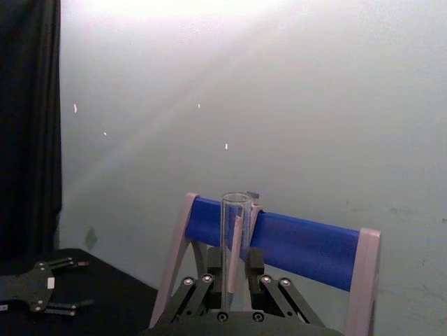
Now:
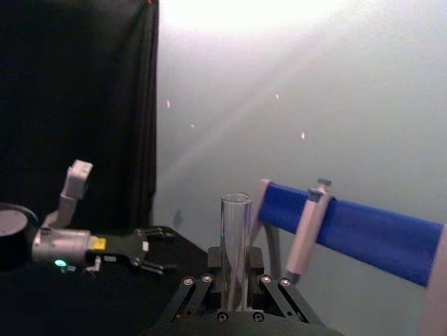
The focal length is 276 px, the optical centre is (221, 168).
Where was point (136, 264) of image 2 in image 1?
[38, 308]
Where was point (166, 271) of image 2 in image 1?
[80, 310]
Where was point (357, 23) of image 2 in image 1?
[275, 39]
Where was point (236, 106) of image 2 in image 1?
[155, 113]
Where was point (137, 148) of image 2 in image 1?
[35, 158]
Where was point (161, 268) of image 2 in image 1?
[73, 308]
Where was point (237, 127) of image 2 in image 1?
[157, 136]
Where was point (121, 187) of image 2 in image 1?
[14, 206]
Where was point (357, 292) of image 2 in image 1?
hidden
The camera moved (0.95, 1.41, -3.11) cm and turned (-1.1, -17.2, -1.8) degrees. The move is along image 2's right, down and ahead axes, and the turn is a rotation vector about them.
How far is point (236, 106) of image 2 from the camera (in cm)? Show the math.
Same point in image 1: (155, 113)
Lens distortion: small
Without the rotation = (155, 113) rotated by (1.1, 17.2, 1.8) degrees = (241, 108)
Parallax in x = 241 - 236 = 5 px, too small to triangulate
Depth by eye ~ 71.9 cm
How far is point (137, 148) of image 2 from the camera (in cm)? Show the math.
Same point in image 1: (35, 158)
Lens distortion: small
Without the rotation = (35, 158) rotated by (1.1, 17.2, 1.8) degrees = (138, 150)
Parallax in y = 150 - 148 = 2 px, too small to triangulate
Depth by eye ~ 106.9 cm
